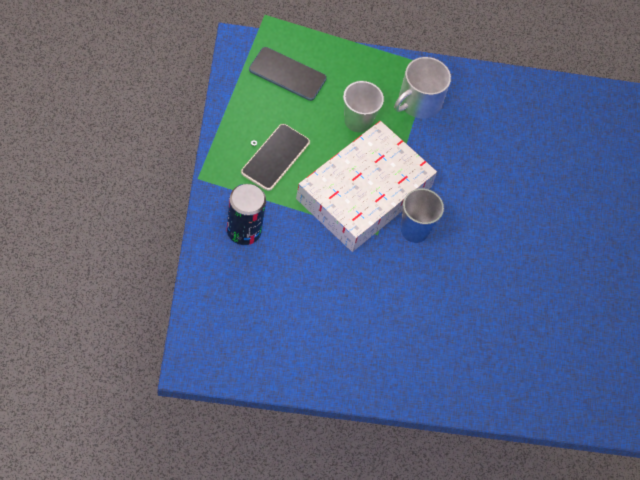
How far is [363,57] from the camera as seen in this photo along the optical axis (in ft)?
8.926

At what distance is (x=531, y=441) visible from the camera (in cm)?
236.3

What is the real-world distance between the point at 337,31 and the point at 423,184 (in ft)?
3.593

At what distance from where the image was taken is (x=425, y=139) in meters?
2.638

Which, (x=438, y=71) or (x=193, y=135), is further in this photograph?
(x=193, y=135)

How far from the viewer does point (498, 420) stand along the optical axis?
2359mm

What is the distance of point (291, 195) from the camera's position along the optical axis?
8.332 ft

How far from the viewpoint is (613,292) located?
2514mm

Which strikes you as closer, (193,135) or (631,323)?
(631,323)

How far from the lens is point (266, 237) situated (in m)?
2.489

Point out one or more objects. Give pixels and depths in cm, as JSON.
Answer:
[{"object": "phone", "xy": [287, 73], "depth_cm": 266.9}, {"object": "cup", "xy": [361, 105], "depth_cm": 264.0}]

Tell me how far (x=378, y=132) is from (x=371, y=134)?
1.5 cm

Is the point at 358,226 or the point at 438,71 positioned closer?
the point at 358,226

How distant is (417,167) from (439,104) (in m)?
0.176

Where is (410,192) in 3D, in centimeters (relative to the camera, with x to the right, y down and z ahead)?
(16.9, -8.9, 246.3)

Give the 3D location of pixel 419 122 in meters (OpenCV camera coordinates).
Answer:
(0.200, -0.236, 2.657)

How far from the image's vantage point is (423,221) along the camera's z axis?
2.536 m

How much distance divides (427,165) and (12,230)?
3.622 feet
